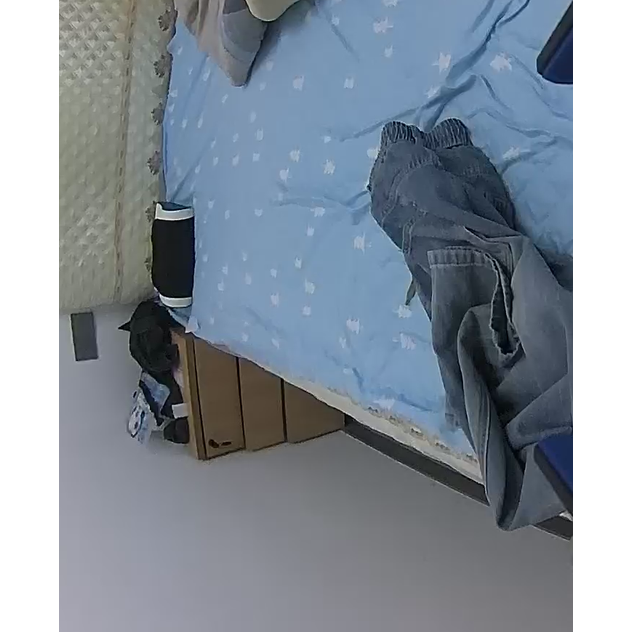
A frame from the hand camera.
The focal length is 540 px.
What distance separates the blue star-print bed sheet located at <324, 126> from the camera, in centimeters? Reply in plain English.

Estimated at 90.8 cm.

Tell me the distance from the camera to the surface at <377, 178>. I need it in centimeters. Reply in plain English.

Estimated at 65.6 cm.

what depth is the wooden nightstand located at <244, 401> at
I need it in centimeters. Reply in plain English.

Maybe 165.7 cm.

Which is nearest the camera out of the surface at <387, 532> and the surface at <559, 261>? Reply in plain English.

The surface at <559, 261> is in front.

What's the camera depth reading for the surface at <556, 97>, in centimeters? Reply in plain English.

Looks like 52.4 cm.

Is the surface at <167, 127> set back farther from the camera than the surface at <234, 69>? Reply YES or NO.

YES

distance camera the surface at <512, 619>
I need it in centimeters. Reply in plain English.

Approximately 92.1 cm.

